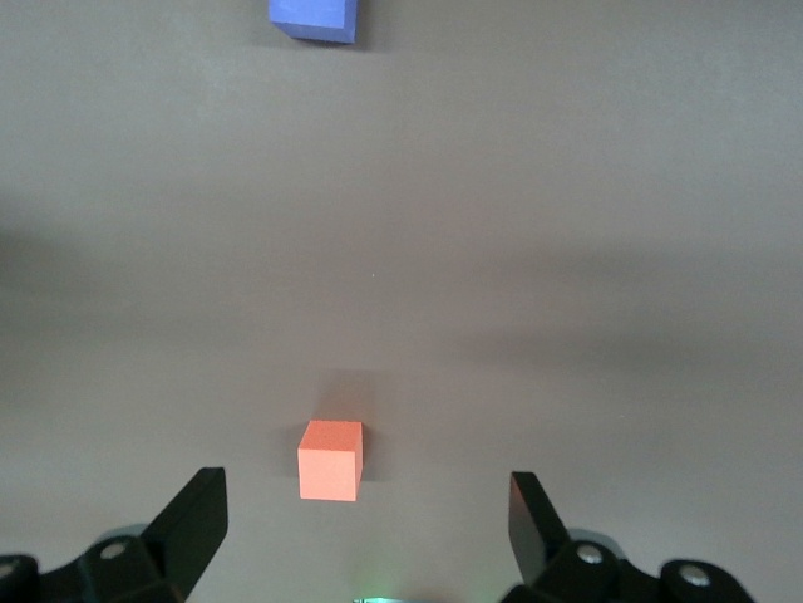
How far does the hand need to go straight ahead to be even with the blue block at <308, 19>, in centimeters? The axial distance from the jaws to the blue block at <308, 19> is 24.7 centimeters.
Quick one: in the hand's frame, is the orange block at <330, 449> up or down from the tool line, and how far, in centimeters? The TCP, moving up or down in the gripper's own frame to center on the orange block at <330, 449>, needs to go 13.4 centimeters down.
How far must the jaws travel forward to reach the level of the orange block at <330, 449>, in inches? Along where the gripper points, the separation between its tips and the orange block at <330, 449> is 13.3 inches.
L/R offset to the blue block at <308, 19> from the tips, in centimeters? The side offset from the fingertips to the blue block at <308, 19> works out to 6.3 centimeters to the left.
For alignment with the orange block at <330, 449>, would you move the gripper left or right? To bring the tool in line with the orange block at <330, 449>, nudge it left.
